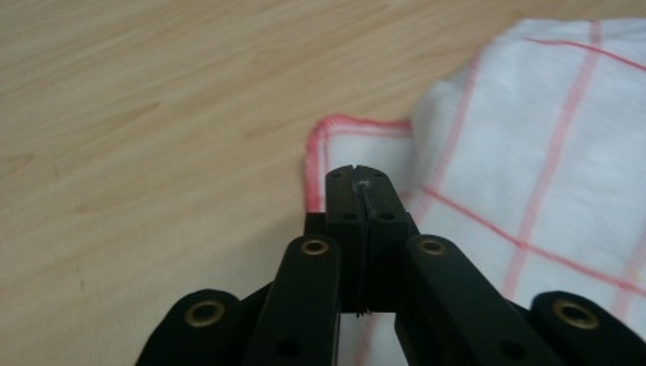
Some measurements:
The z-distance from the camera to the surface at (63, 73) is 22.0 centimeters.
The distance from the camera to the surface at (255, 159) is 17.6 centimeters.
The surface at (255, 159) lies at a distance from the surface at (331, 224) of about 10.7 centimeters.
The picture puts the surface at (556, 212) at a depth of 14.8 centimeters.
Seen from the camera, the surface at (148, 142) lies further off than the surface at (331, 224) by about 10.7 centimeters.
